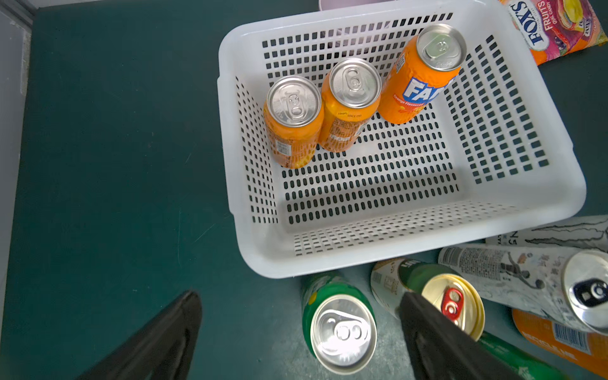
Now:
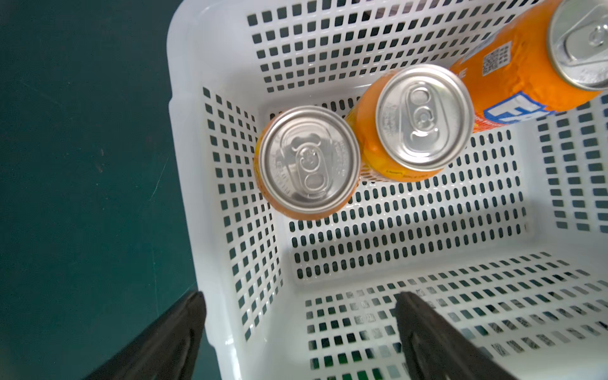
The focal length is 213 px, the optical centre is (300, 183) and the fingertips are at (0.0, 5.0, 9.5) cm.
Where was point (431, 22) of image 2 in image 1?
[370, 51]
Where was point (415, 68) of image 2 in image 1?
[349, 60]
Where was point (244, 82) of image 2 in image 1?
[257, 84]
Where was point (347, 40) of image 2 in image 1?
[320, 59]
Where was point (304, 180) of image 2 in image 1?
[291, 110]
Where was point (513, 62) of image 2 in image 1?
[406, 61]
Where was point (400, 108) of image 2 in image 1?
[343, 79]
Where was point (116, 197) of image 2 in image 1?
[158, 165]
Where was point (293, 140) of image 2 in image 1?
[285, 92]
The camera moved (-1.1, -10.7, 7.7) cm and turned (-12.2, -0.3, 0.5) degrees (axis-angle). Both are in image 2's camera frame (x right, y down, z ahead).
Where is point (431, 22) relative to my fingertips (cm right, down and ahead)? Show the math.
Same point in image 1: (370, 51)
Lens distortion: small
Without the rotation = (370, 51) rotated by (12.2, 0.3, -0.5) degrees = (383, -24)
Disparity in x = 383 - 431 = -48 px
Pixels from centre = 383 - 300 = 83 px
Depth = (focal length * move right - pixels from centre * move ahead) / disparity = (213 * (-1.1) - 83 * 7.7) / (-48) = (-234.3 - 639.1) / (-48) = -873.4 / (-48) = 18.2 cm
Right of the camera ≈ 11.2 cm
Down from the camera ≈ -12.9 cm
Offset = (right, down, depth) - fingertips = (11.2, -12.9, 18.2) - (0.0, 5.0, 9.5) = (11.2, -17.9, 8.7) cm
Between the fingers? no
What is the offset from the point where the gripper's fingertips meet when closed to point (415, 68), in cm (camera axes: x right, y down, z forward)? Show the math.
Same point in image 1: (349, 60)
Lens distortion: small, but non-square pixels can throw off triangulation
Estimated depth ≈ 11.6 cm
Right of the camera ≈ 6.3 cm
Down from the camera ≈ -5.8 cm
Offset = (right, down, depth) - fingertips = (6.3, -5.8, 11.6) - (0.0, 5.0, 9.5) = (6.3, -10.8, 2.1) cm
Between the fingers? no
